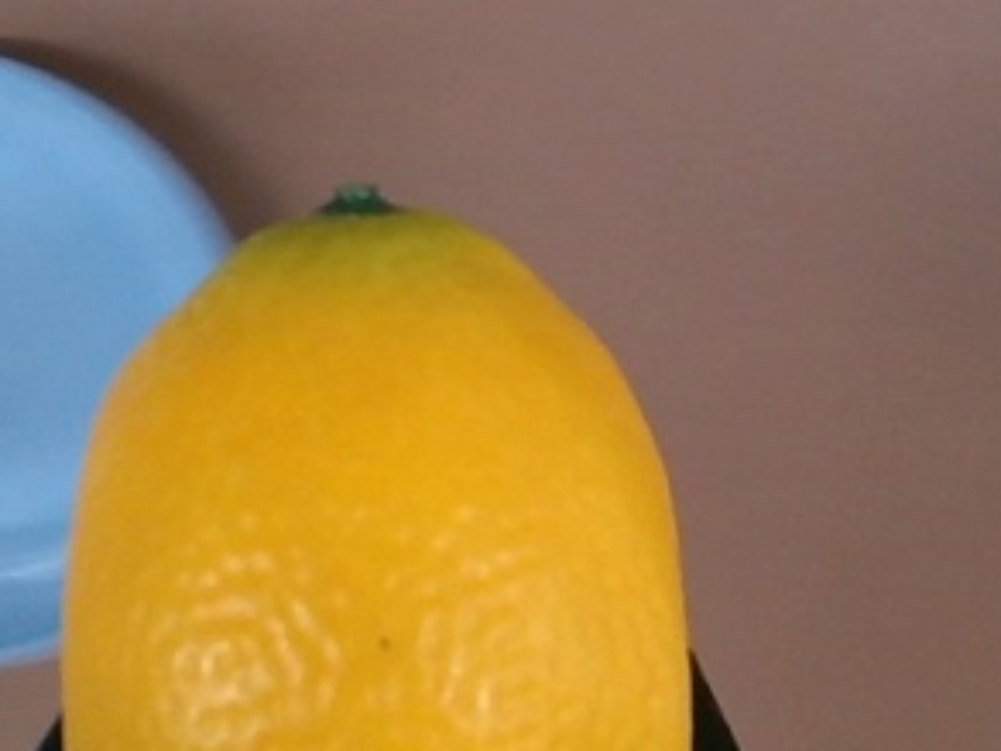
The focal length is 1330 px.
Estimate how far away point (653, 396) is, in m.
0.428
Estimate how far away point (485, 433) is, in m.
0.111
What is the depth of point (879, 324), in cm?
42.1
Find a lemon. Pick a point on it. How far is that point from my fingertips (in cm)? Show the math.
Where the fingertips would meet: pixel (397, 704), depth: about 16.4 cm
Lemon: pixel (382, 642), depth: about 10.2 cm
Ahead = object depth - fingertip depth = 10.2 - 16.4 = -6.2 cm
Right of the fingertips: about 0.3 cm
Down from the fingertips: about -2.7 cm
Straight-line distance = sqrt(ahead^2 + right^2 + down^2) = sqrt((-6.2)^2 + 0.3^2 + (-2.7)^2) = 6.8 cm
